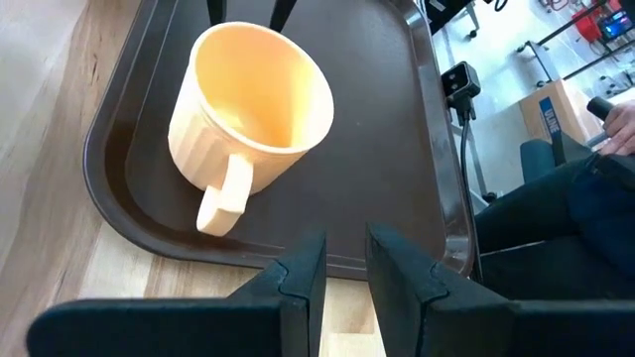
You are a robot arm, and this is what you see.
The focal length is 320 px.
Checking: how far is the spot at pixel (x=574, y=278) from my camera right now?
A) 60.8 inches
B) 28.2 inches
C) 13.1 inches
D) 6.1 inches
B
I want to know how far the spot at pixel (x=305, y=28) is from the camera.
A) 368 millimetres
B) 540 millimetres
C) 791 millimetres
A
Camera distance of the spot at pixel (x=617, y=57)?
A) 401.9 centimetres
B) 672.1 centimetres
A
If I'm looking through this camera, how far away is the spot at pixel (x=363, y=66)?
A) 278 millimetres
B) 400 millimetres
B
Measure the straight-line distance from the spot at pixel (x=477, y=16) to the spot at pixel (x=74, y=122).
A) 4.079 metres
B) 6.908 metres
A
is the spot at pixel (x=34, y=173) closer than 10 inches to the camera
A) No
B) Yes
B
